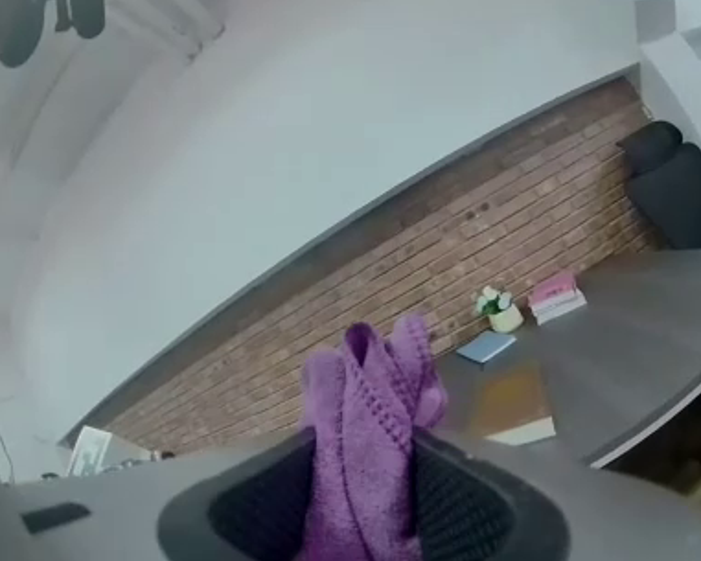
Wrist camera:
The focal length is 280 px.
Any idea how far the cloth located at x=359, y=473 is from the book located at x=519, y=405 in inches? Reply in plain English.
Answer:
Straight-line distance, the cloth located at x=359, y=473 to the book located at x=519, y=405: 19.6 in.
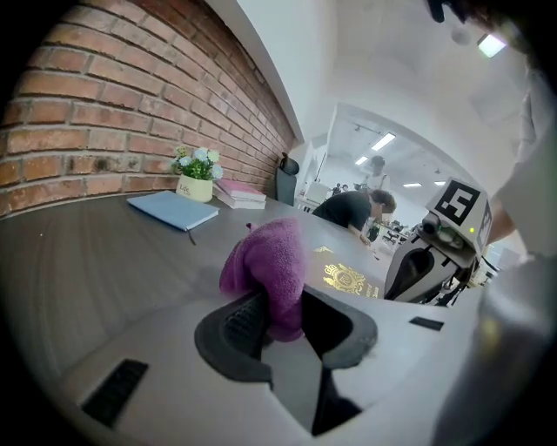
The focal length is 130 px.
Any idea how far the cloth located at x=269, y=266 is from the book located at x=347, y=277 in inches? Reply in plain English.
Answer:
Straight-line distance, the cloth located at x=269, y=266 to the book located at x=347, y=277: 6.2 in.
